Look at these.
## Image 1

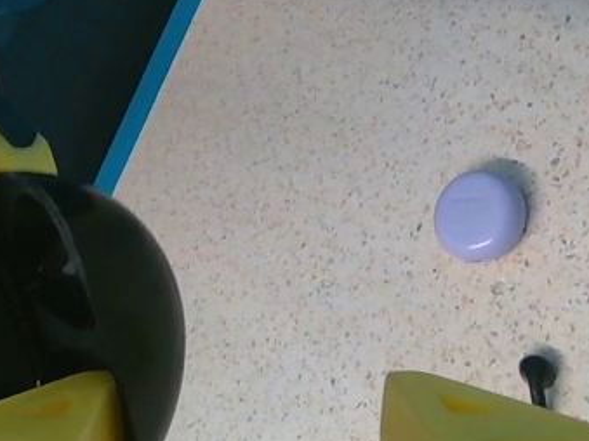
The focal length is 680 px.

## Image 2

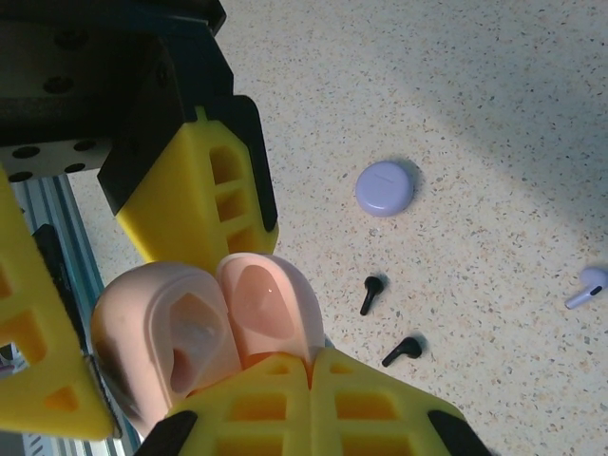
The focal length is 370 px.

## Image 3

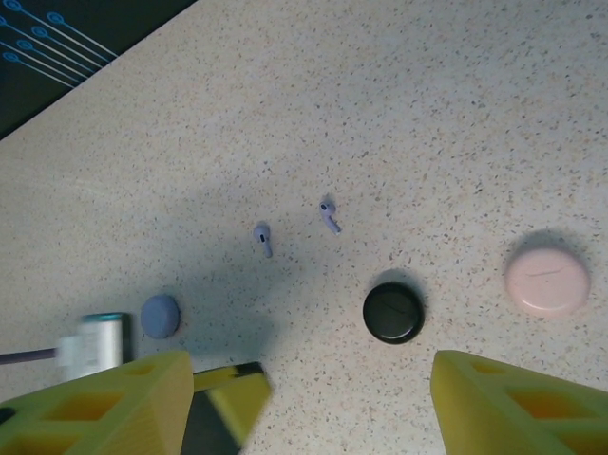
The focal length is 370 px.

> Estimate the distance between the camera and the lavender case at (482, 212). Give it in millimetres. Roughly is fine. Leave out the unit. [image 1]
347
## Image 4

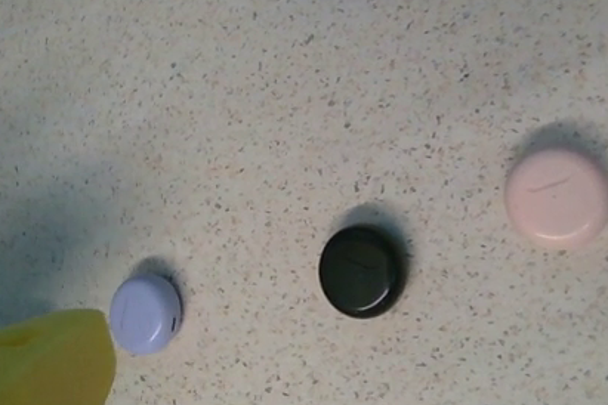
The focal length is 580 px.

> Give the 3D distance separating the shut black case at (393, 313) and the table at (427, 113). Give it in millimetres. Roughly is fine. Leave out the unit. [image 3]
170
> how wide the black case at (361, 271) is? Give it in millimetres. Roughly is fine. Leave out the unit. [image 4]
47
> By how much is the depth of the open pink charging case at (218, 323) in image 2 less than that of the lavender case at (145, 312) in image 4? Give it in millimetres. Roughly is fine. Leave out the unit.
268
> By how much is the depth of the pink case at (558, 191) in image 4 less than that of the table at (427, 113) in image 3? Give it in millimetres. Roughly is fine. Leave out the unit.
52
